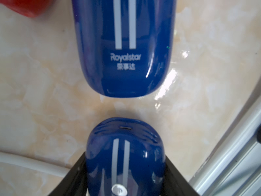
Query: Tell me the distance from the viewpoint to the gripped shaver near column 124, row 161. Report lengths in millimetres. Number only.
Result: 65
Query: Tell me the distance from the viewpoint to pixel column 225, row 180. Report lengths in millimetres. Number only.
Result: 126
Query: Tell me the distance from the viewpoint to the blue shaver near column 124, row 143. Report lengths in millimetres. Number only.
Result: 65
